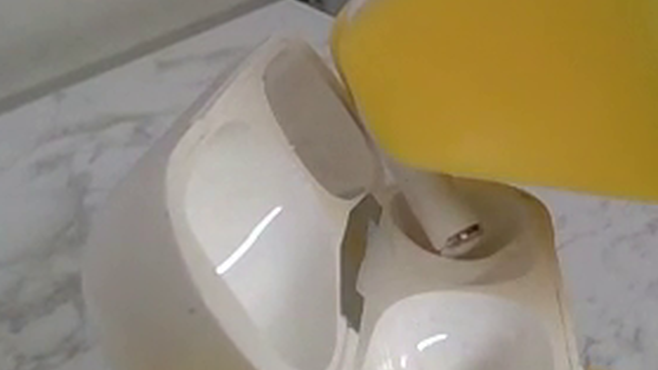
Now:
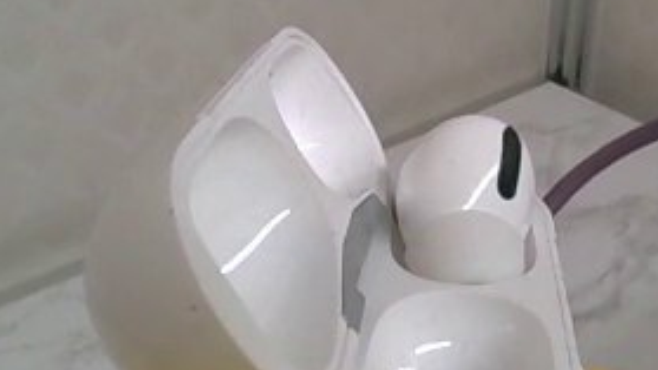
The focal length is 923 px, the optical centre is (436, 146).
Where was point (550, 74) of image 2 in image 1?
out of view
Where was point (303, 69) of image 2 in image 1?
moved
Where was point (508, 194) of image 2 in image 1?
moved
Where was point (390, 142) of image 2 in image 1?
[105, 67]
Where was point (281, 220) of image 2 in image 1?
moved
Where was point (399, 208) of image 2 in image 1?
moved
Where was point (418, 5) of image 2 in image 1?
out of view
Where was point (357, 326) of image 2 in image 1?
moved
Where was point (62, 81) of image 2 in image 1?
out of view
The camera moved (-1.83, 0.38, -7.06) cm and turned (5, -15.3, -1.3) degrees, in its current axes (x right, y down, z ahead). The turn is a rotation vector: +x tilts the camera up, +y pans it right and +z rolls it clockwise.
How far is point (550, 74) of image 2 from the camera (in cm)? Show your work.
Same point in image 1: out of view, so can't triangulate
Depth ≈ 97.9 cm
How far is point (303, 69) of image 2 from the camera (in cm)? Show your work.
Same point in image 1: it moved, so can't triangulate
Depth ≈ 10.0 cm
